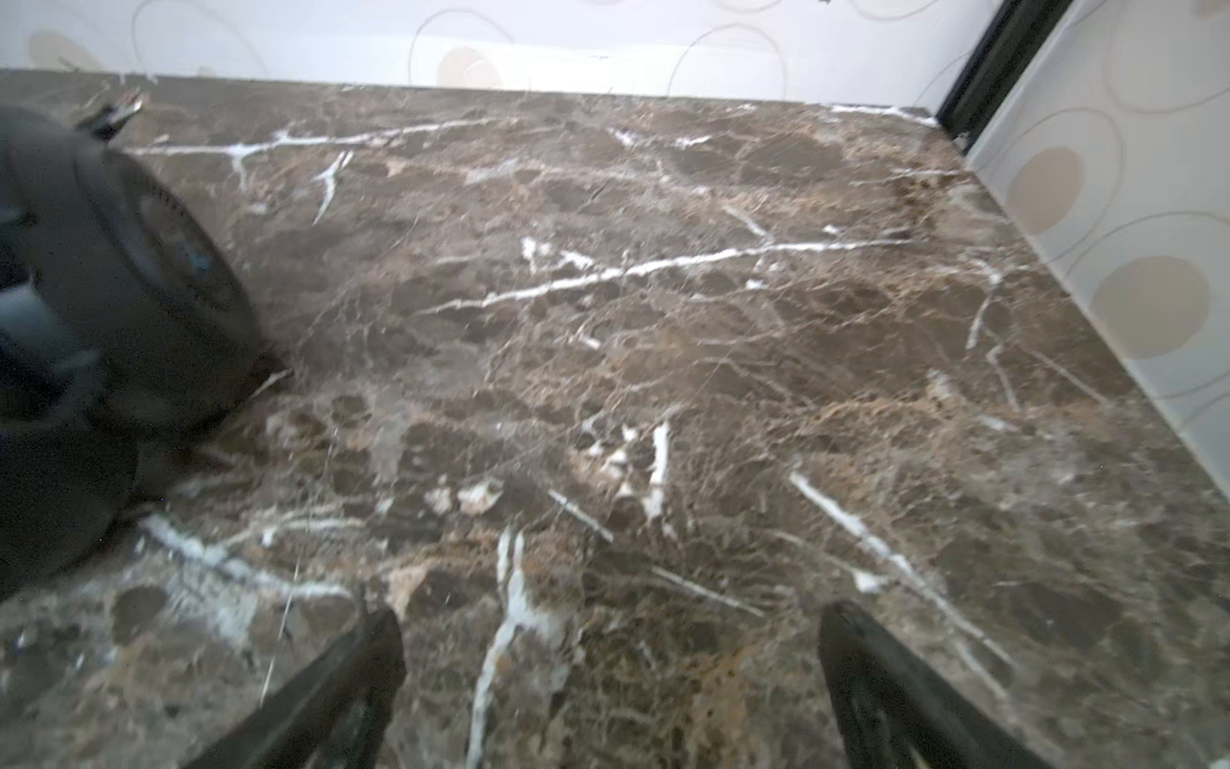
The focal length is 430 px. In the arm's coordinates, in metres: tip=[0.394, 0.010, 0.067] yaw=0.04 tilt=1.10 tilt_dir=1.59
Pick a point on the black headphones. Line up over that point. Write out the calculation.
Black headphones: pixel (130, 338)
Going straight down, the gripper lands at: (605, 654)
Error right in the picture ~ -0.146 m
Error up in the picture ~ 0.074 m
Picture right, in the arm's axes = (cos(yaw), sin(yaw)) = (cos(0.04), sin(0.04)) = (0.999, 0.040)
Picture up, in the arm's axes = (-sin(yaw), cos(yaw)) = (-0.040, 0.999)
Move = error right * picture right + error up * picture up = -0.146 * (0.999, 0.040) + 0.074 * (-0.040, 0.999) = (-0.149, 0.068) m
New position = tip + move = (0.394, 0.010) + (-0.149, 0.068) = (0.245, 0.078) m
Length of the move = sqrt((-0.149)**2 + 0.068**2) = 0.164 m
Already lined up (within 0.02 m)? 0.164 >= 0.02, so no
